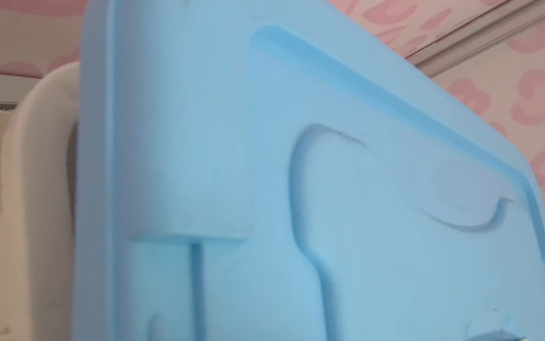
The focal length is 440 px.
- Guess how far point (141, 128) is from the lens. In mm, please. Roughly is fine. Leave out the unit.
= 73
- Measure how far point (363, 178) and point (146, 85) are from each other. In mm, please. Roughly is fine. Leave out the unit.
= 73
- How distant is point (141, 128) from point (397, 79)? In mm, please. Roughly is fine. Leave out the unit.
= 106
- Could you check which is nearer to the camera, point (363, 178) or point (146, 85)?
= point (146, 85)
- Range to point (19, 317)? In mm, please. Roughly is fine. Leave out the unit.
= 89
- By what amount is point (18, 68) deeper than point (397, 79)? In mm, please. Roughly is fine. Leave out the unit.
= 147
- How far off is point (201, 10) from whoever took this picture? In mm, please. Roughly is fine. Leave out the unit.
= 88
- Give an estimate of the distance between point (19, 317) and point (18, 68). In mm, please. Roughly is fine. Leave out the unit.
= 266
